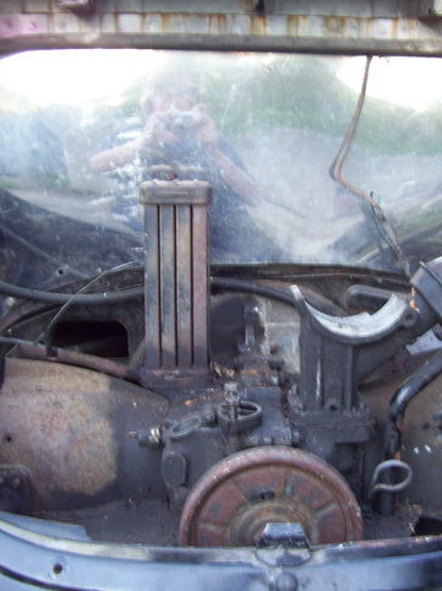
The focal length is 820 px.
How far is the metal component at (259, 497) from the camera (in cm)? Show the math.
Edge pixels: (180, 512), (361, 508)
Real size ~ 17.2 cm
Apparent size = sqrt((361 - 180)**2 + (512 - 508)**2) = 181 px
Distance from the camera = focal length * real size / apparent size = 820 * 17.2 / 181 = 77.9 cm
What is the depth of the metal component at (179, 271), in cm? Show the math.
Edge pixels: (175, 180), (175, 387)
Real size ~ 24.3 cm
Apparent size = 387 - 180 = 207 px
Distance from the camera = focal length * real size / apparent size = 820 * 24.3 / 207 = 96.3 cm
